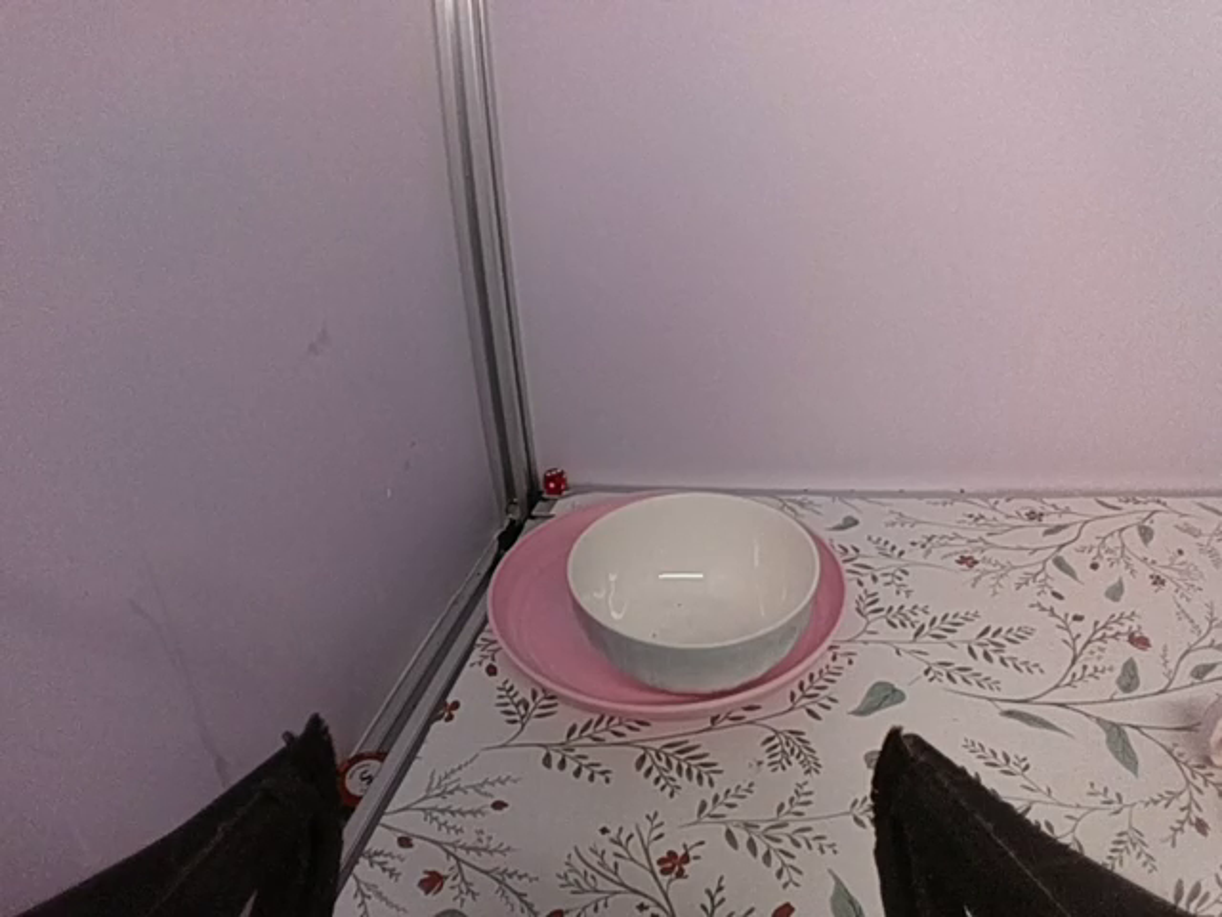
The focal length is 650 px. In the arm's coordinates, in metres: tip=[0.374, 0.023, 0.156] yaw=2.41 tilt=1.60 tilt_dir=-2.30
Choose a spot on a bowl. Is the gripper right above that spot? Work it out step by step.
Bowl: at (692, 583)
Spot straight below the gripper: below the picture
Offset right in the picture ≈ 0.034 m
Offset up in the picture ≈ 0.212 m
Picture right, in the arm's axes = (cos(yaw), sin(yaw)) = (cos(2.41), sin(2.41)) = (-0.744, 0.668)
Picture up, in the arm's axes = (-sin(yaw), cos(yaw)) = (-0.668, -0.744)
Move = offset right × picture right + offset up × picture up = 0.034 × (-0.744, 0.668) + 0.212 × (-0.668, -0.744) = (-0.167, -0.135) m
New position = tip + move = (0.374, 0.023) + (-0.167, -0.135) = (0.207, -0.112) m
Length of the move = √((-0.167)² + (-0.135)²) = 0.215 m
Lined up (within 0.02 m)? 0.215 ≥ 0.02, so no
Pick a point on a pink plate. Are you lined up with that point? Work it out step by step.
Pink plate: at (545, 640)
Spot straight below the gripper: below the picture
Offset right in the picture ≈ -0.044 m
Offset up in the picture ≈ 0.194 m
Picture right, in the arm's axes = (cos(yaw), sin(yaw)) = (cos(2.41), sin(2.41)) = (-0.744, 0.668)
Picture up, in the arm's axes = (-sin(yaw), cos(yaw)) = (-0.668, -0.744)
Move = offset right × picture right + offset up × picture up = -0.044 × (-0.744, 0.668) + 0.194 × (-0.668, -0.744) = (-0.097, -0.174) m
New position = tip + move = (0.374, 0.023) + (-0.097, -0.174) = (0.277, -0.151) m
Length of the move = √((-0.097)² + (-0.174)²) = 0.199 m
Lined up (within 0.02 m)? 0.199 ≥ 0.02, so no
